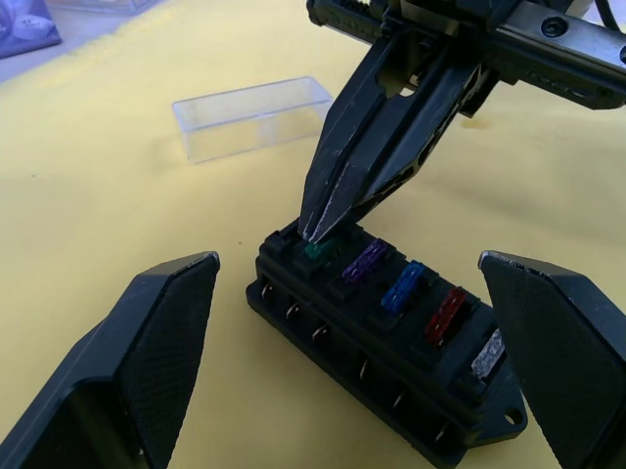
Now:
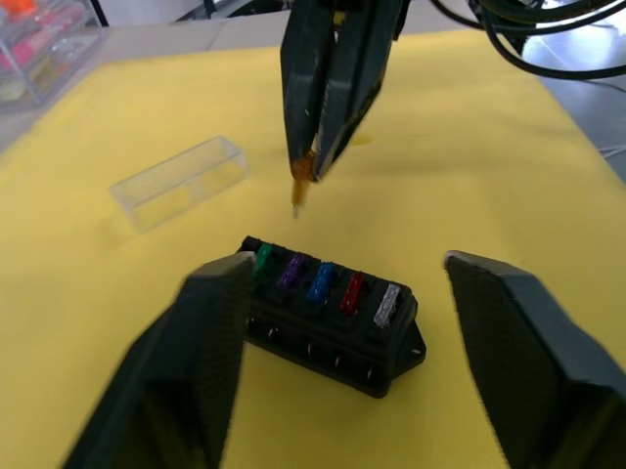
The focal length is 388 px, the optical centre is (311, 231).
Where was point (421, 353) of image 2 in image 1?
[514, 424]
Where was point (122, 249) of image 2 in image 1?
[167, 176]
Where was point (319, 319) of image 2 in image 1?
[388, 338]
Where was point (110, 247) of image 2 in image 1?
[154, 170]
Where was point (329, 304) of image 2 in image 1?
[406, 319]
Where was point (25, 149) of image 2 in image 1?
[103, 49]
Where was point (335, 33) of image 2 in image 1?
moved
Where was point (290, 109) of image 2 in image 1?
moved
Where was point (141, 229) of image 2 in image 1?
[194, 159]
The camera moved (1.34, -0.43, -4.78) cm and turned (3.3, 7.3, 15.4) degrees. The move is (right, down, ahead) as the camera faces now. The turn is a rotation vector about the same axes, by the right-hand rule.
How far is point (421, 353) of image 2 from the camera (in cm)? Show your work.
Same point in image 1: (514, 424)
Lens distortion: small
Corrected for the turn = (514, 424) rotated by (-3.3, -7.3, -15.4) degrees = (503, 386)
Disparity in x = 503 - 421 = 82 px
Pixels from centre = 503 - 311 = 192 px
Depth = (focal length * move right - pixels from centre * move ahead) / disparity = (388 * 1.34 - 192 * (-4.78)) / 82 = (519.92 - (-917.76)) / 82 = 1437.68 / 82 = 17.5 cm
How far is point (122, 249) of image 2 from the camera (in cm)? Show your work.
Same point in image 1: (167, 176)
Lens distortion: small
Corrected for the turn = (167, 176) rotated by (-3.3, -7.3, -15.4) degrees = (102, 245)
Disparity in x = 102 - 122 = -20 px
Pixels from centre = 102 - 311 = -209 px
Depth = (focal length * move right - pixels from centre * move ahead) / disparity = (388 * 1.34 - (-209) * (-4.78)) / (-20) = (519.92 - 999.02) / (-20) = -479.1 / (-20) = 24.0 cm
